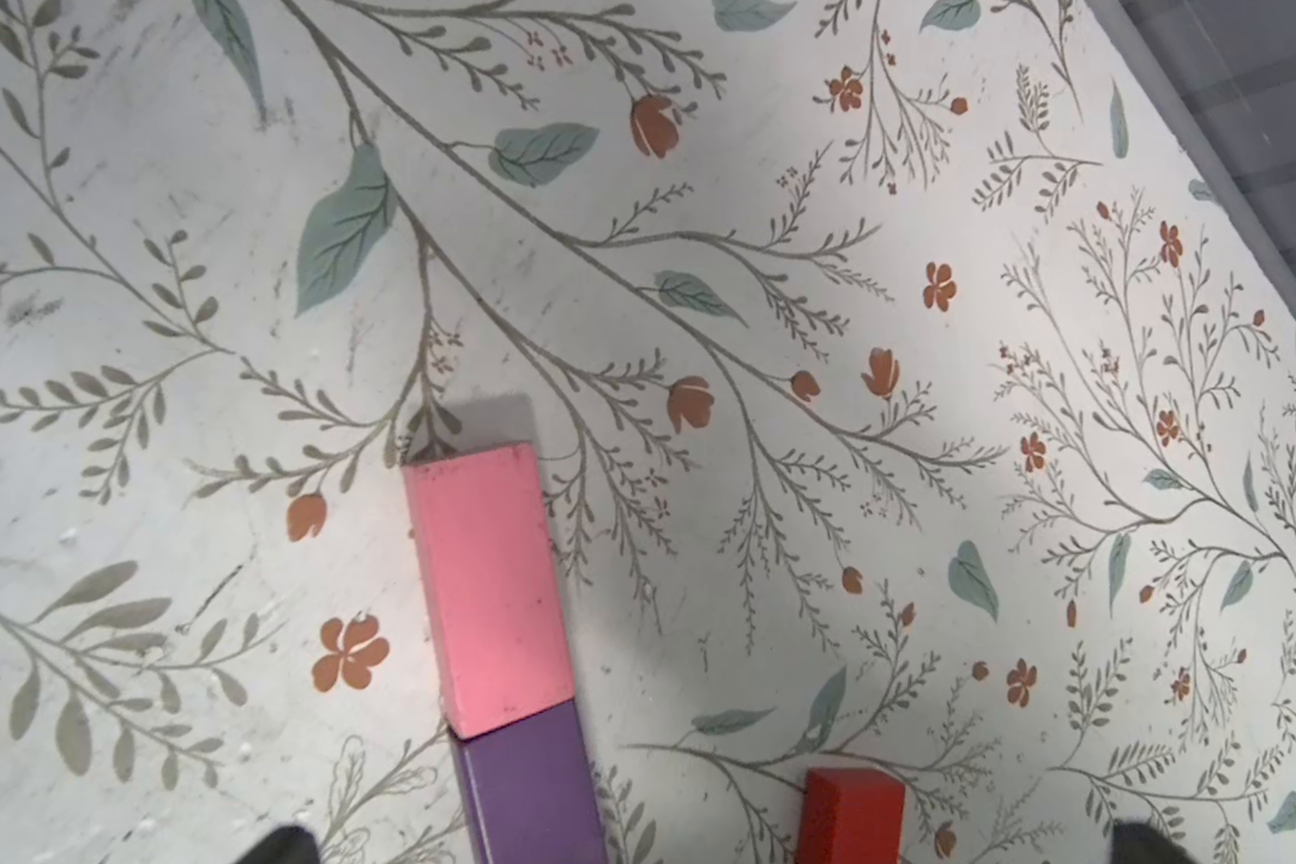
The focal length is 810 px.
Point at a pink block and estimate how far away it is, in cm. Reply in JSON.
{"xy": [480, 511], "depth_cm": 18.7}
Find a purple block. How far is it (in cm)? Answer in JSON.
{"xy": [535, 831], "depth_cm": 19.0}
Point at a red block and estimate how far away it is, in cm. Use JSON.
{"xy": [855, 801], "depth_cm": 24.0}
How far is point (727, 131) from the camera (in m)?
0.239
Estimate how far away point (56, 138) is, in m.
0.158
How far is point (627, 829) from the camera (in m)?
0.218
